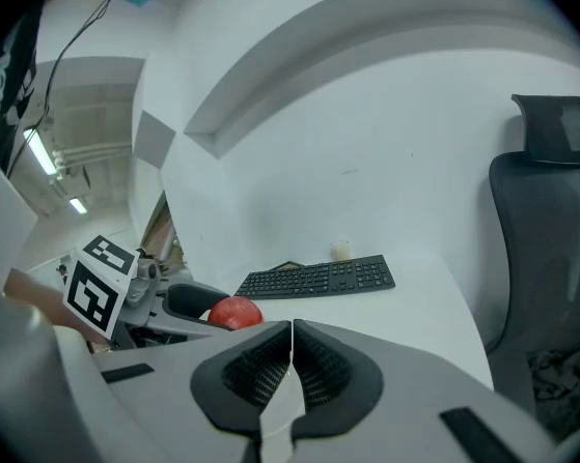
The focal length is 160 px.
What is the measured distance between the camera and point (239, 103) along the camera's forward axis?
575mm

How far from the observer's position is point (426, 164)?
0.312m

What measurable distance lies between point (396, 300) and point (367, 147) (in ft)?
1.303

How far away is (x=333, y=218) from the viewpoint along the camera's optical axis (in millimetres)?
502

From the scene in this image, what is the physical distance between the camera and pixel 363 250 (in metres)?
0.468

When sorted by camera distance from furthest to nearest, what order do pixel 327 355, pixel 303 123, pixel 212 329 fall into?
pixel 303 123 > pixel 212 329 > pixel 327 355

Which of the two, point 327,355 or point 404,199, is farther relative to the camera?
point 404,199

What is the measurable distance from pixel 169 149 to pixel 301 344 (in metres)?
1.048

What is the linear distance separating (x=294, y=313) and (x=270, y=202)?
445 millimetres

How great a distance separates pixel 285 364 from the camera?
3.50 inches

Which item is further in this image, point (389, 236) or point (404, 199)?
point (389, 236)

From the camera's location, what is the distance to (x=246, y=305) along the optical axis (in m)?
0.189

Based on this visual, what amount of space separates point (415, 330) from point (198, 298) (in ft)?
1.132

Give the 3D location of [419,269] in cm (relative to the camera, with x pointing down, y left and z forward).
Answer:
(9.3, -33.0, 32.3)

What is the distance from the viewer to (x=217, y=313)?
6.85 inches

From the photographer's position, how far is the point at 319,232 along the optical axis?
54.7 cm

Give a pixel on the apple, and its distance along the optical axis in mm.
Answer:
(233,313), 173 mm

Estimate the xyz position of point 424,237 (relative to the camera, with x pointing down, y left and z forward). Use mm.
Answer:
(12, -375, 356)
